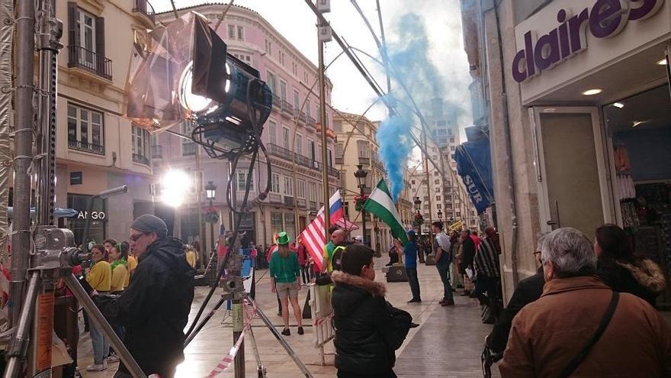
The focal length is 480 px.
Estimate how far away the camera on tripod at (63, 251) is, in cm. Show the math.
Edges: (33, 254), (87, 254)
Actual size ≈ 25.2 cm
Size in pixels = 87 - 33 = 54 px
Depth = focal length * actual size / size in pixels = 480 * 25.2 / 54 = 224.0 cm
